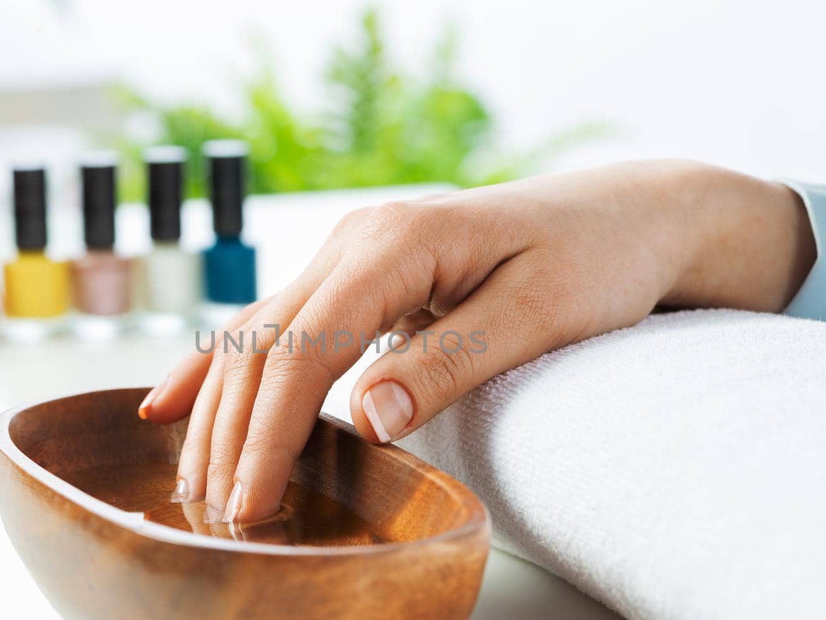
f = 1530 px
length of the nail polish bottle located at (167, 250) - 79 mm.
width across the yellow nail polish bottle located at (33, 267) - 25 mm.
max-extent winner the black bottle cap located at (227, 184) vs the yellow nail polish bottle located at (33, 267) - The yellow nail polish bottle.
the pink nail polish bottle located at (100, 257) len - 76 mm.
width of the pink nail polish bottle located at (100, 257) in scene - 24 mm.
